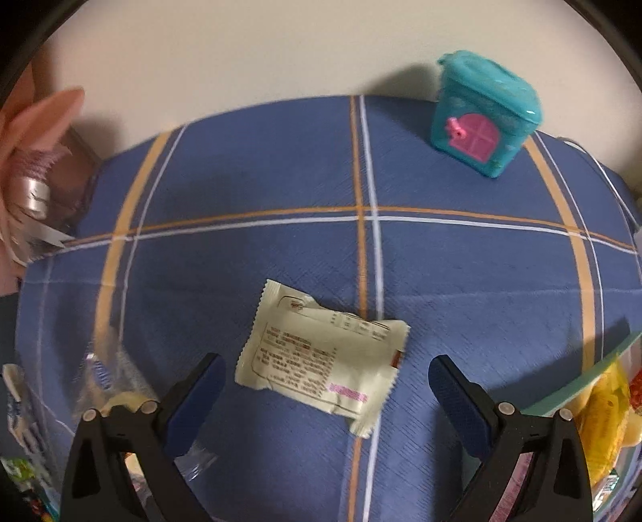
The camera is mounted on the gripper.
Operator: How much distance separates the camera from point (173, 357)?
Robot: 5.5 inches.
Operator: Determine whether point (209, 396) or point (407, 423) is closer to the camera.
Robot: Point (209, 396).
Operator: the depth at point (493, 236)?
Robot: 5.7 inches.
